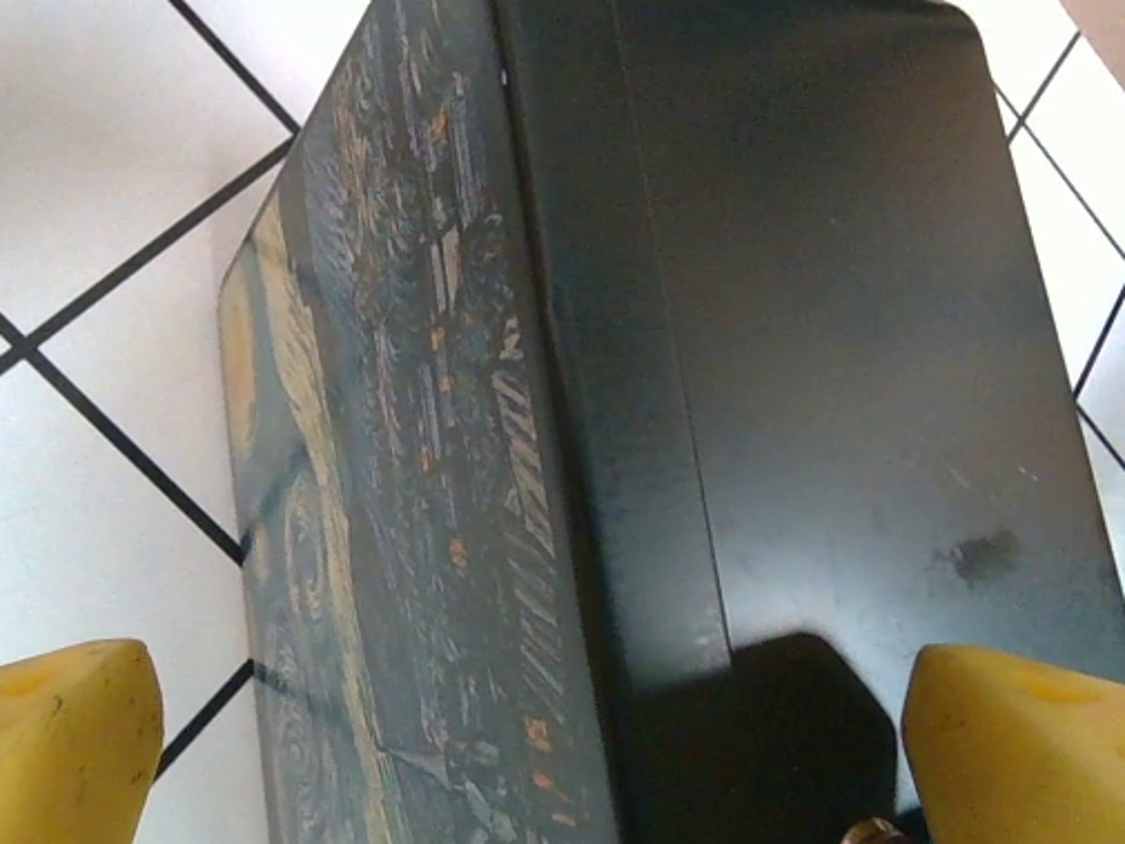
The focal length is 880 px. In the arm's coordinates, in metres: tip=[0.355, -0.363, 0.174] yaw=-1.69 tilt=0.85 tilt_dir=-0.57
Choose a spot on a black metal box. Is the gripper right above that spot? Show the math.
Black metal box: pixel (791, 272)
Spot straight below the gripper: (532, 686)
Offset right in the image: about 0.027 m
Offset up in the image: about 0.047 m
Image right, in the arm's axes = (cos(yaw), sin(yaw)) = (cos(-1.69), sin(-1.69)) = (-0.119, -0.993)
Image up, in the arm's axes = (-sin(yaw), cos(yaw)) = (0.993, -0.119)
Move = offset right * image right + offset up * image up = 0.027 * (-0.119, -0.993) + 0.047 * (0.993, -0.119) = (0.043, -0.032) m
Target = tip + move = (0.355, -0.363) + (0.043, -0.032) = (0.398, -0.395) m
Distance to move = sqrt(0.043^2 + (-0.032)^2) = 0.054 m
Lined up (within 0.02 m)? 0.054 >= 0.02, so no
